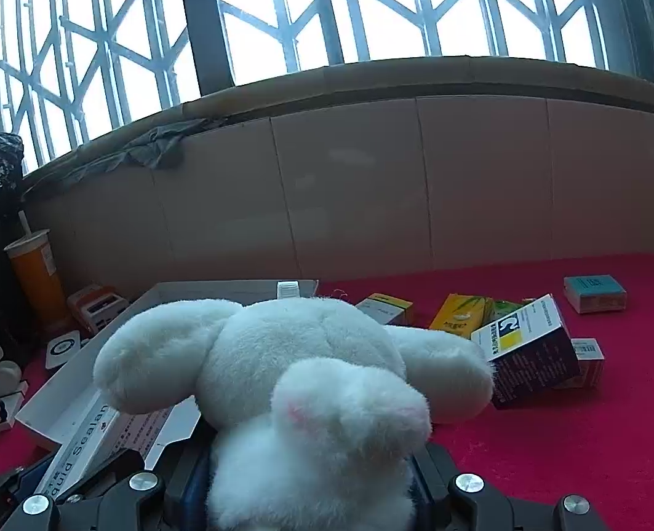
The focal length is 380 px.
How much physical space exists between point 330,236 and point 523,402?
351mm

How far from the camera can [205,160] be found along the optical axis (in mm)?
517

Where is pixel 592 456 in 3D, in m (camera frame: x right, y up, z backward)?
(0.203, -0.133, -0.204)

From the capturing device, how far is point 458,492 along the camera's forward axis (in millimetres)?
69

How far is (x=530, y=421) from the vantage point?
254 millimetres

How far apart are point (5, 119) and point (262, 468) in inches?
46.78

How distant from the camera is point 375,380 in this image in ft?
0.242

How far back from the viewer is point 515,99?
1.480ft

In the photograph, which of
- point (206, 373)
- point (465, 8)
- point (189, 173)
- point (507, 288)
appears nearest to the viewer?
point (206, 373)

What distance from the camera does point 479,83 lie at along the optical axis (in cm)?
48.7

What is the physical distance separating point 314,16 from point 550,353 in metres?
0.692

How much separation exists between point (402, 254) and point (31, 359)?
1.944ft

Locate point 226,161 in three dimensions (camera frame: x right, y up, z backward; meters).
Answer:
(-0.142, 0.151, -0.517)

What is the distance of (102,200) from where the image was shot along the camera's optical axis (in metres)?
0.549

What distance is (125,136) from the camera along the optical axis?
0.528 metres

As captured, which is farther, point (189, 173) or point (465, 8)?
point (465, 8)

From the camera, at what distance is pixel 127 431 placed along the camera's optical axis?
159mm

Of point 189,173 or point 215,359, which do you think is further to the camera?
point 189,173

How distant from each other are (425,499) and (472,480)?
0.013 meters

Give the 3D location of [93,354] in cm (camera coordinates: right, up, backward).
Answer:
(-28.5, -10.2, -39.2)

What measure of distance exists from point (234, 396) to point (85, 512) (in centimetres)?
4.8

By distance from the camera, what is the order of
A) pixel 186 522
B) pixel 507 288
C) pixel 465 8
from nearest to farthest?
1. pixel 186 522
2. pixel 507 288
3. pixel 465 8
